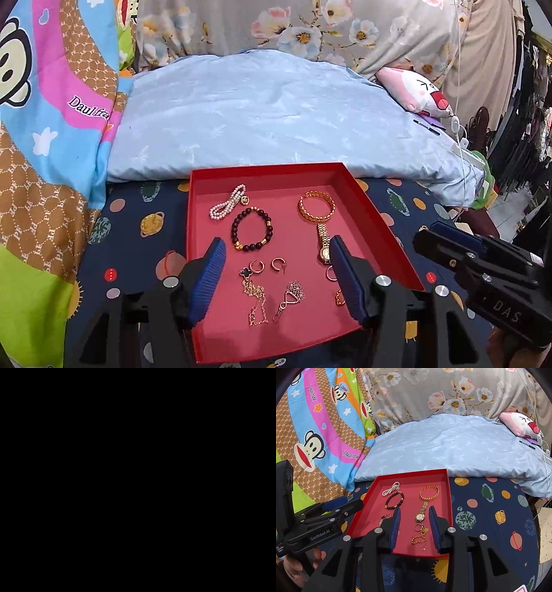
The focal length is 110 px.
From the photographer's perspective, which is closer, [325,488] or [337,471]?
[325,488]

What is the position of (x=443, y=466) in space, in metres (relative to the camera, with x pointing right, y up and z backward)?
(0.095, 0.058, -0.342)

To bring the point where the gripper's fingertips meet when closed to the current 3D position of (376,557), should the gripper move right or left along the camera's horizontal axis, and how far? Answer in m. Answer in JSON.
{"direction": "left", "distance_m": 0.024}

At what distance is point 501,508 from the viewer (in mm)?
211

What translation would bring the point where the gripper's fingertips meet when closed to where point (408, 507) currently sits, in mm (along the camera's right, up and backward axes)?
(-19, -29, -167)

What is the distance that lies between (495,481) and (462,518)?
0.606 feet

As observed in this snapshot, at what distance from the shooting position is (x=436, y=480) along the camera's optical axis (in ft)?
1.103

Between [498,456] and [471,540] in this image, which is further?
[498,456]

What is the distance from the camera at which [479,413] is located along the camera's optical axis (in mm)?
718

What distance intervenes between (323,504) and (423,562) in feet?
0.738

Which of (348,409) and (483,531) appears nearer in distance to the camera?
(483,531)

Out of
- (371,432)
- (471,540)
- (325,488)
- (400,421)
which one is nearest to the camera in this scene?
(471,540)

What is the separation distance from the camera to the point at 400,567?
0.171m

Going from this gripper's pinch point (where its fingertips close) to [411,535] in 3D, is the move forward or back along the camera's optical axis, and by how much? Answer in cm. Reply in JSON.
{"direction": "forward", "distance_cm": 10.0}

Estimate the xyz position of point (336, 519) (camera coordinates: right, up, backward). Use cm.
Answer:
(-9.5, -4.4, -9.9)

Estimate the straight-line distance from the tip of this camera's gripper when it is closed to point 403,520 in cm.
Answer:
15.1

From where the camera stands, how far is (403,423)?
999mm

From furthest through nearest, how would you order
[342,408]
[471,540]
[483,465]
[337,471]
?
[342,408]
[337,471]
[483,465]
[471,540]

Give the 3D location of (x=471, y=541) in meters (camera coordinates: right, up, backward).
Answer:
(0.044, -0.045, -0.066)

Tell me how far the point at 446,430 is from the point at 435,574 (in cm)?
76.0

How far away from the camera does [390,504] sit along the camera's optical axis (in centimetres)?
31.8

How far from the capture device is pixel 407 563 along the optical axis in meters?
0.178

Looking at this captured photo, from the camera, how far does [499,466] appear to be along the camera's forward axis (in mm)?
280

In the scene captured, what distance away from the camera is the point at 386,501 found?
0.325 meters

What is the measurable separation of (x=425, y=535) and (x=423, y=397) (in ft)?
3.454

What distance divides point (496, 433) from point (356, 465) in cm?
89.6

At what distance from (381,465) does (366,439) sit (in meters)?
0.440
